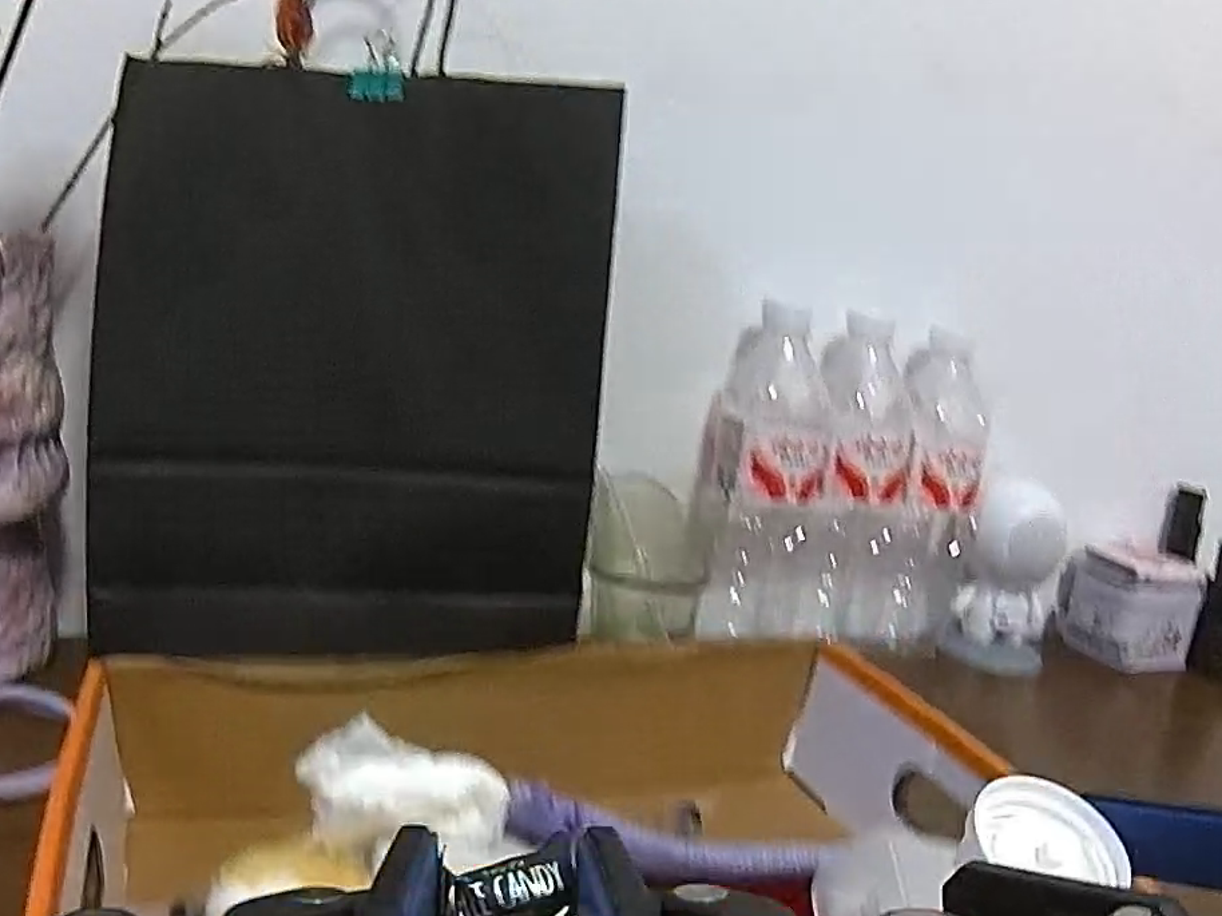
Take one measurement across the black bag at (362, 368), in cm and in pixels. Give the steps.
Actual size ≈ 24.4 cm
Edge pixels: (92, 353), (600, 383)
Apparent size = √((600 - 92)² + (383 - 353)²) = 509 px
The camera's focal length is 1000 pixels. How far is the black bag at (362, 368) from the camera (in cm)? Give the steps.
Depth = focal length × actual size / apparent size = 1000 × 24.4 / 509 = 47.9 cm
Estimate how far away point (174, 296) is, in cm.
43.3
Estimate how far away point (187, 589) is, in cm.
47.4
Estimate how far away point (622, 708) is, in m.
0.43
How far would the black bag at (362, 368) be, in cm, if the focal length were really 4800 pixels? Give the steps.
Depth = focal length × actual size / apparent size = 4800 × 24.4 / 509 = 230.1 cm
